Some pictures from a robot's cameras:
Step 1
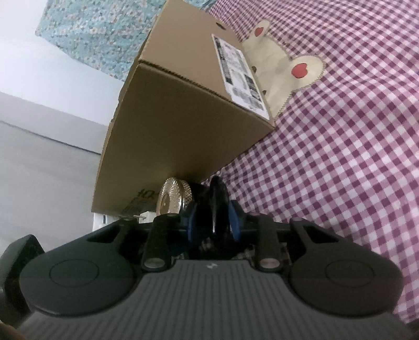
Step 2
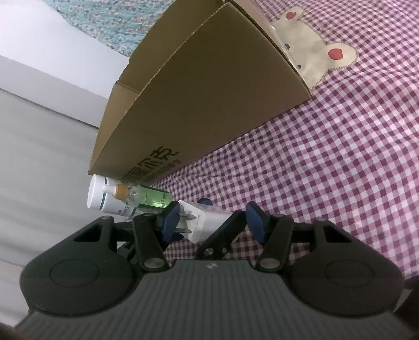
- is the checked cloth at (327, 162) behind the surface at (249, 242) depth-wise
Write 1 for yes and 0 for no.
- 0
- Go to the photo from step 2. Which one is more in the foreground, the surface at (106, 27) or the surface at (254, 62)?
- the surface at (254, 62)
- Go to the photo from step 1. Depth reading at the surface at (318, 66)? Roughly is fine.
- That's 0.12 meters.
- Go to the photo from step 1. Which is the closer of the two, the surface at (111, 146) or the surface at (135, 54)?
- the surface at (111, 146)
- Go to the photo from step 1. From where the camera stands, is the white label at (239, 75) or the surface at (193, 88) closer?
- The surface at (193, 88) is nearer.
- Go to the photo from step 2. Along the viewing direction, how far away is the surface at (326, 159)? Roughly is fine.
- I'd estimate 0.14 meters.
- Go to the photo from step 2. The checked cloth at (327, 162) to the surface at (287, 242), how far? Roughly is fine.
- That's roughly 0.10 meters.
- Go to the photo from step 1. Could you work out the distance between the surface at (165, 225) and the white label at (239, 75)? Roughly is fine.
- They're about 0.12 meters apart.
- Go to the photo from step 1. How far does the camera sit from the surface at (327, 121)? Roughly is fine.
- That's 0.11 meters.
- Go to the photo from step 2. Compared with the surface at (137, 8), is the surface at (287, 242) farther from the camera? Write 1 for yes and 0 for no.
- 0
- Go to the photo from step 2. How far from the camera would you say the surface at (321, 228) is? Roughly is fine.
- Depth: 0.08 meters.
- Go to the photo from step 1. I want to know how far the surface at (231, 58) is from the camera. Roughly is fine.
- The depth is 0.16 meters.
